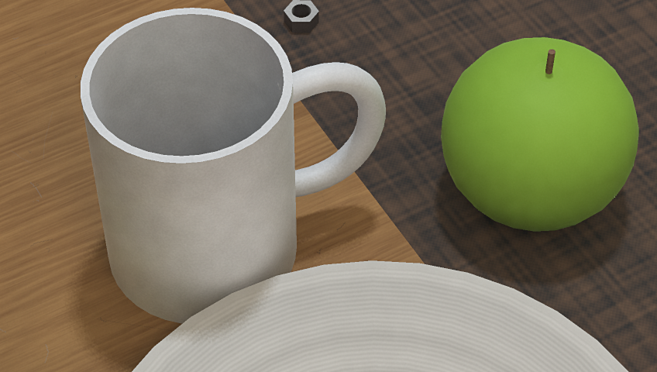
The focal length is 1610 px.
Query: i need the depth for pixel 175,150
I need it in cm. Round it. Write numbers in words.
Result: Sixty-one centimetres
Query: How far away from the viewer does the nut at 301,10 sit? I need it in cm. Round it. Write numbers in words.
Result: Sixty-eight centimetres
Query: From this vantage point, how far off is the mug at 223,197? I need it in cm. Round it. Write numbers in words.
Result: Fifty-three centimetres
Query: How far is the mug at 223,197 from the nut at 301,10? I need it in cm. Round it. Write numbers in words.
Result: Seventeen centimetres
